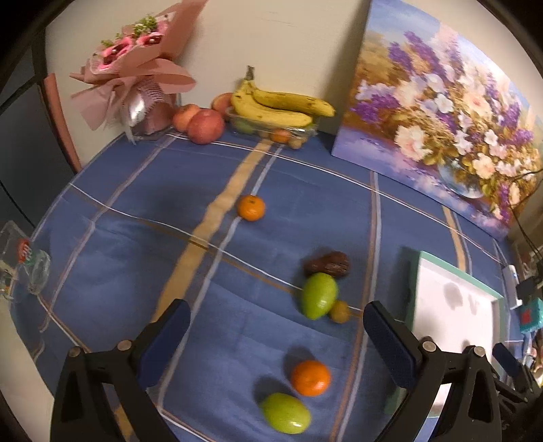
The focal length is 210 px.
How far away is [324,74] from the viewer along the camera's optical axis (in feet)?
1.076

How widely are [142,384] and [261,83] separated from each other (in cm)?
51.5

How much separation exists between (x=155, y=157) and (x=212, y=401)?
0.410 m

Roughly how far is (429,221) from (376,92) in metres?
0.259

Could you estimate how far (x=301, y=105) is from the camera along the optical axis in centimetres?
33.7

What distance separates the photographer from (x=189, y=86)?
0.254 meters

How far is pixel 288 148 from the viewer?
38.3 centimetres

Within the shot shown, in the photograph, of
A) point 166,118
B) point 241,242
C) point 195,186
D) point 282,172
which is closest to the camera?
point 241,242

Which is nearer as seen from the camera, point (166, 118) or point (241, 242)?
point (241, 242)

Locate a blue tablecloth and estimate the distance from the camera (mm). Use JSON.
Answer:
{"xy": [136, 211], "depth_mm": 266}

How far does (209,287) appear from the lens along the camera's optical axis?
0.224 metres

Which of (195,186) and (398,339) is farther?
(195,186)

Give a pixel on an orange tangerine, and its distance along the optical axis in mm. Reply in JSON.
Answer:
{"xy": [310, 378], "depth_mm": 159}

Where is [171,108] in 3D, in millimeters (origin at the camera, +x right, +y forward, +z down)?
(-230, 358, -292)

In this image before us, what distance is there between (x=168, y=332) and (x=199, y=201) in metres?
0.239

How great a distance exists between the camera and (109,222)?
0.822 ft

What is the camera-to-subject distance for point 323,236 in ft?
0.908

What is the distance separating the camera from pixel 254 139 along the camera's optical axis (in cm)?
39.1

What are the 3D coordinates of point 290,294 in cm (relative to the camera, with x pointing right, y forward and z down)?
(1.8, 23.0, 6.3)

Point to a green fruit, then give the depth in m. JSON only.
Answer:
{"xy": [286, 413], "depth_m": 0.136}

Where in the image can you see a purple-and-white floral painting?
[441,119]
